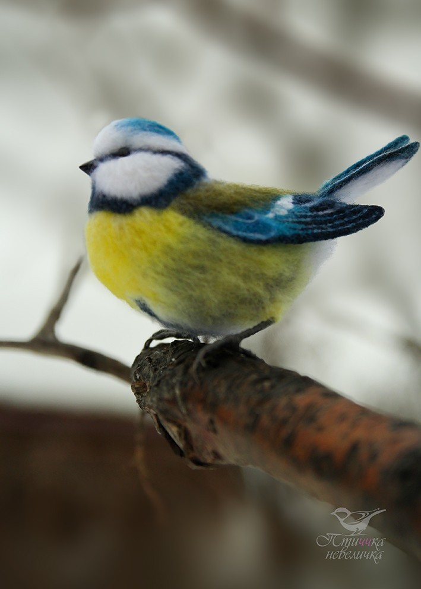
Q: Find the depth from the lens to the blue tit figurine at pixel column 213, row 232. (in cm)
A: 29cm.
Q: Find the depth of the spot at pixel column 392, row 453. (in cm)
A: 22cm.
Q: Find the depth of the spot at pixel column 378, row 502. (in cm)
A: 21cm.
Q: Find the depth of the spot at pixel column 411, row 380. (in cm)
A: 39cm.
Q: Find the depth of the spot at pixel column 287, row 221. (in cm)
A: 30cm.
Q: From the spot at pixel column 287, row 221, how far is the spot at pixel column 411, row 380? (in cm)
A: 13cm.
